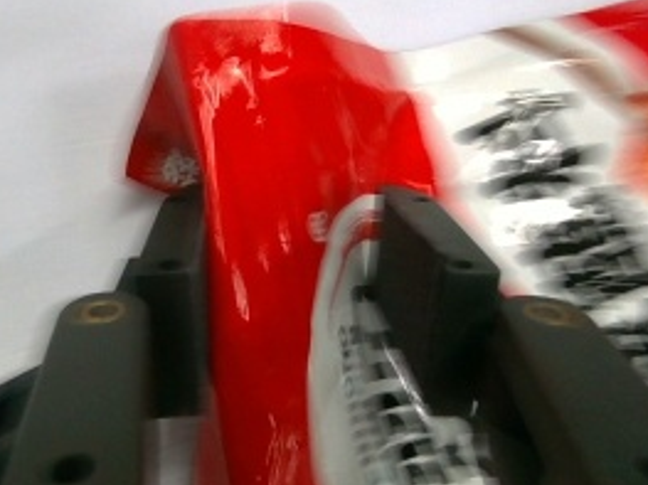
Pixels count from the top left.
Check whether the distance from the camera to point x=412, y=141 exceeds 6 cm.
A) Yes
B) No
A
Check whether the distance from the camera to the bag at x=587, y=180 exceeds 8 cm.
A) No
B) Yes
B
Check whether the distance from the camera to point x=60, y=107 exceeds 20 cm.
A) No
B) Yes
A
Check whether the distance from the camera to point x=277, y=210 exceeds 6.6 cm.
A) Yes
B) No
A
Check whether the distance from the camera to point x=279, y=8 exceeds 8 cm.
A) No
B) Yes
B
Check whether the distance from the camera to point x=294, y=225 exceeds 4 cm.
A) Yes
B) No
A
